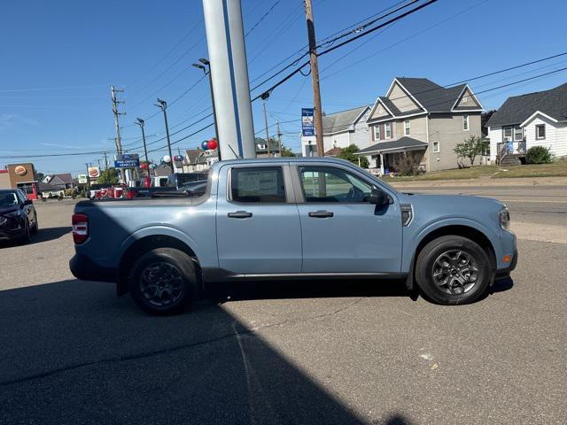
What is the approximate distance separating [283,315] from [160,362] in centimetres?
152

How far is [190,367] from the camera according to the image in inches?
144

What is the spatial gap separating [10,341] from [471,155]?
4146 centimetres

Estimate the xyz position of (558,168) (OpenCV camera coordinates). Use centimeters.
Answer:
(1787, -285, 2686)

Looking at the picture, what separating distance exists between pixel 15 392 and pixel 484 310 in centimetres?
461

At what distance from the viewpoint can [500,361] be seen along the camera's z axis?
3475mm

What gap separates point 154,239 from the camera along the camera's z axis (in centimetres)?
502

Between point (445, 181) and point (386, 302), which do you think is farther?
point (445, 181)

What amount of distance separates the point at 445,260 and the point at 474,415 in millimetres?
2180

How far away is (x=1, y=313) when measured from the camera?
213 inches

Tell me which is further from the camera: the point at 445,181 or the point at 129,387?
the point at 445,181

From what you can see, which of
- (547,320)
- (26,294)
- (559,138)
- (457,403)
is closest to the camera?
(457,403)

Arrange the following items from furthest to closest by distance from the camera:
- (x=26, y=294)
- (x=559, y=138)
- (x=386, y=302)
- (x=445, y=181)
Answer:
(x=559, y=138), (x=445, y=181), (x=26, y=294), (x=386, y=302)

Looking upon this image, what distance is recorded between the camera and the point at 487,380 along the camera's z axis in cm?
321

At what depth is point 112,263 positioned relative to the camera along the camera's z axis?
4887 millimetres

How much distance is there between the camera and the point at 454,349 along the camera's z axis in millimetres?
3729

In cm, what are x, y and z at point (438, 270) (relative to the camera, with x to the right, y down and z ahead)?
(178, 66, 474)

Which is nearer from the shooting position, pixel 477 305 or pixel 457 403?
pixel 457 403

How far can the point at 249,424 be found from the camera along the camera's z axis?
9.23ft

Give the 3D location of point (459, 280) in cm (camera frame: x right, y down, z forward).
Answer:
(202, 78, 475)

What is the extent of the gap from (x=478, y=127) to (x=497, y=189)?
27.6 m

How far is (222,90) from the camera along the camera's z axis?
1326 cm

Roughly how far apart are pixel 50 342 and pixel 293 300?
109 inches
